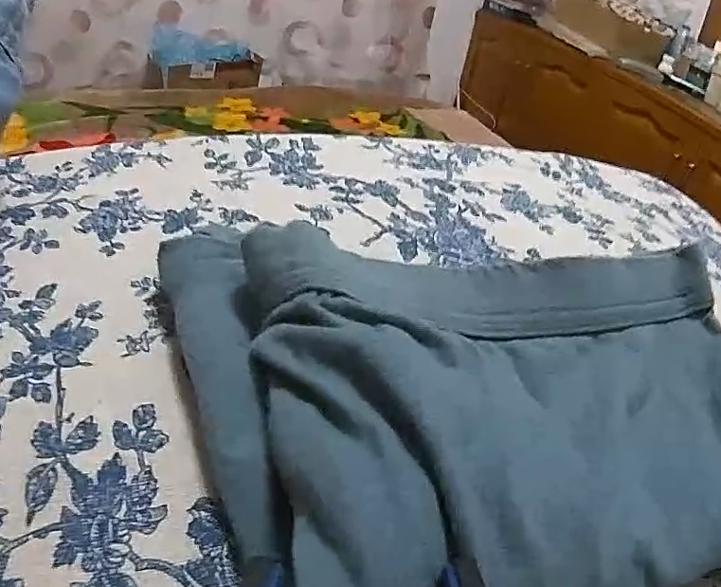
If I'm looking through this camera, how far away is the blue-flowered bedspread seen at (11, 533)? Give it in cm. 12.3
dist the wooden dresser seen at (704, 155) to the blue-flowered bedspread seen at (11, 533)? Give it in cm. 155.0
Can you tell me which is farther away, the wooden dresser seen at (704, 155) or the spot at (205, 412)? wooden dresser seen at (704, 155)
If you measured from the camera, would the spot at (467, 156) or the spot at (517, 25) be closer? spot at (467, 156)
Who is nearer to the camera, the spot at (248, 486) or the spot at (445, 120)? spot at (248, 486)
